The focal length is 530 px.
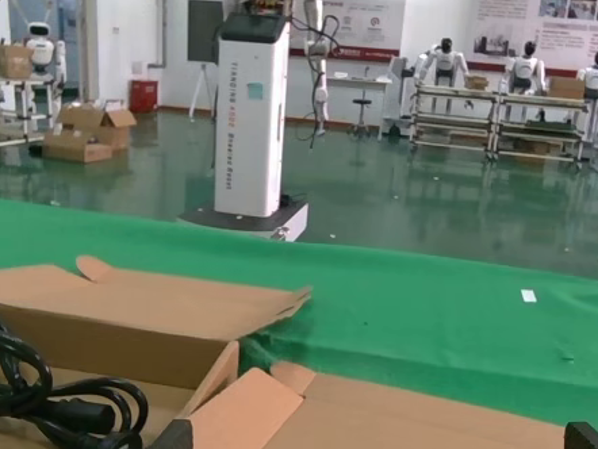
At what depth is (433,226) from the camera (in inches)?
140.77

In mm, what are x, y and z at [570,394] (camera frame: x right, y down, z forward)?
(252, 158, 476)

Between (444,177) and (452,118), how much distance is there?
4.342 feet

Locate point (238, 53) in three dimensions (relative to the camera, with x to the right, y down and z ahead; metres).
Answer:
(-0.276, -0.791, 2.458)

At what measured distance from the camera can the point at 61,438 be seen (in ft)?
1.255

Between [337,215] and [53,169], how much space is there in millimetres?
2501

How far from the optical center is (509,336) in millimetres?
579

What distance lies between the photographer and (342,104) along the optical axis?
21.633 feet

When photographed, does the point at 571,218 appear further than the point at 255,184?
Yes

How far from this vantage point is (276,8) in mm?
2542

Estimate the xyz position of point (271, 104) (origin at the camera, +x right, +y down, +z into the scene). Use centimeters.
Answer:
(-12.8, -56.5, 250.7)

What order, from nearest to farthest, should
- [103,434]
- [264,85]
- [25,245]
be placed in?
[103,434] < [25,245] < [264,85]

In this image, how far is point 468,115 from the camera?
589.9 cm

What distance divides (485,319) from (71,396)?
0.438 meters

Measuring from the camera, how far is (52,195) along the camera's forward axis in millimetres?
3913

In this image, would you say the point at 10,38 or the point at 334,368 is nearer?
the point at 334,368

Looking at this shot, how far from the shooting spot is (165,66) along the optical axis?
23.625 ft

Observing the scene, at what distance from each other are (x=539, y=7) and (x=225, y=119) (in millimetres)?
4963

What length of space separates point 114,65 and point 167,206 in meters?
3.659

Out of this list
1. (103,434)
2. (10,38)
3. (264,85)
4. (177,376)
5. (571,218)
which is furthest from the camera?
(10,38)

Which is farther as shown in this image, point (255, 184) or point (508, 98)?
point (508, 98)

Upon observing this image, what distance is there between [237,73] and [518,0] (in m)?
4.814

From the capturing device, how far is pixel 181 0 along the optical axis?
6.910 m
